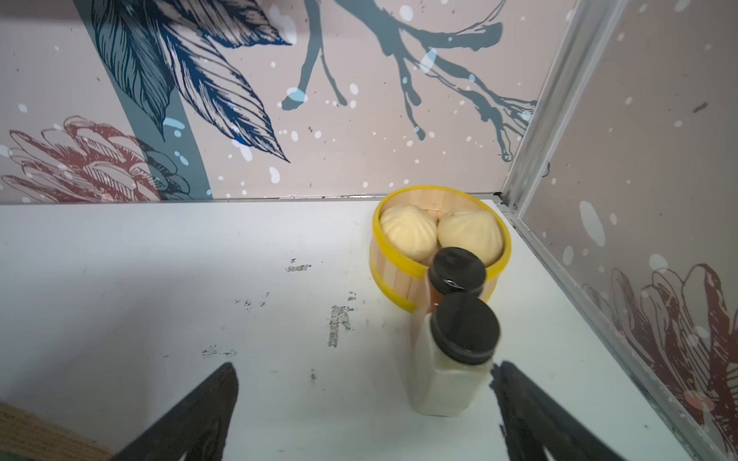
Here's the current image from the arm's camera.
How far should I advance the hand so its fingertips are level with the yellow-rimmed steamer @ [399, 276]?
Approx. 0.165 m.
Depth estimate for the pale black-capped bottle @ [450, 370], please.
Its depth is about 0.168 m.
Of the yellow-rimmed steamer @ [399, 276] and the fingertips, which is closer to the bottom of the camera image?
The fingertips are nearer the bottom of the camera image than the yellow-rimmed steamer @ [399, 276].
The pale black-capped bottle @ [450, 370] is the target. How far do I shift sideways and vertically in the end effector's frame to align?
You'd move 0.054 m to the right and 0.065 m down.
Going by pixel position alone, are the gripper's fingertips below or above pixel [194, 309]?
The gripper's fingertips appear below pixel [194, 309] in the 2D image.
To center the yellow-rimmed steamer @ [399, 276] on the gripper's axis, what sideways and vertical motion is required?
The in-plane displacement from the gripper axis to the yellow-rimmed steamer @ [399, 276] amounts to 0.033 m to the right and 0.080 m down.
